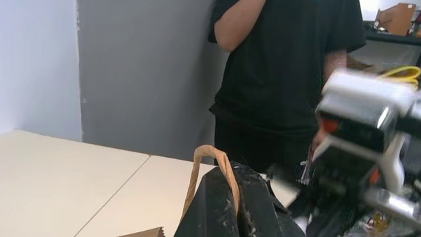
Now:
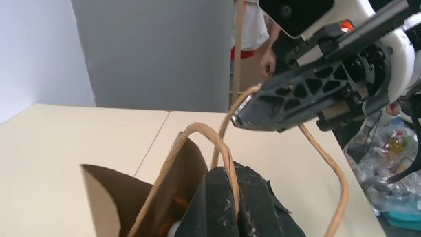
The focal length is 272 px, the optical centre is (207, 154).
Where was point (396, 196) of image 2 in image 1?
out of view
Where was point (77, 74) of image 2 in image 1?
[69, 108]
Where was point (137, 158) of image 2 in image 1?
[104, 196]
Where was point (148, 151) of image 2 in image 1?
[118, 190]
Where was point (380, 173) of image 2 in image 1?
out of view
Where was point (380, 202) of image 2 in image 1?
out of view
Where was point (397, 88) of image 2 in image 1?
moved
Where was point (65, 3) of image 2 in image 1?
[72, 43]
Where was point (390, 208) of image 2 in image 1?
out of view
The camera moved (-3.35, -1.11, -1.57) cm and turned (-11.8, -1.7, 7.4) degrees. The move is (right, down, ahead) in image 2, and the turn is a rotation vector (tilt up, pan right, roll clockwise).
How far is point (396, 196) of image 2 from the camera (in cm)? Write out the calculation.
In image 1: out of view, so can't triangulate
Depth by eye ≈ 116.9 cm
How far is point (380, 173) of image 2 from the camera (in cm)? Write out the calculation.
In image 1: out of view, so can't triangulate
Depth by eye ≈ 130.2 cm
